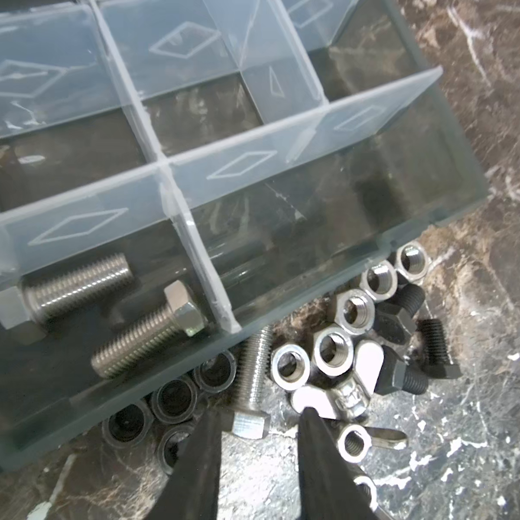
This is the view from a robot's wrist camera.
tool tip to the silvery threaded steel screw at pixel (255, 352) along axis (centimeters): 5
